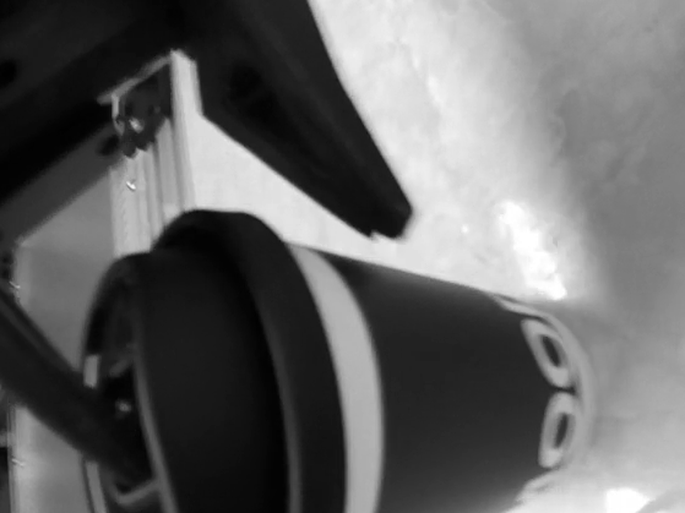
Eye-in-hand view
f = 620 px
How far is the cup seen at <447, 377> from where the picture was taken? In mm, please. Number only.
119
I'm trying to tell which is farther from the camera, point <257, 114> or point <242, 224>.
point <257, 114>
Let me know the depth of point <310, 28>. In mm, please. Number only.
124
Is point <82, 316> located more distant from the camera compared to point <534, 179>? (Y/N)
Y
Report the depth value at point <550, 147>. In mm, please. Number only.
192
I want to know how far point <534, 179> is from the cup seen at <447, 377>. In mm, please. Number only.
99
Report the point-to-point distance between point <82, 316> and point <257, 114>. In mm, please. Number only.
463
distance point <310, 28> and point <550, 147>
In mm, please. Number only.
100
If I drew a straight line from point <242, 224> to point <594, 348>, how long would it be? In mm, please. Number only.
114
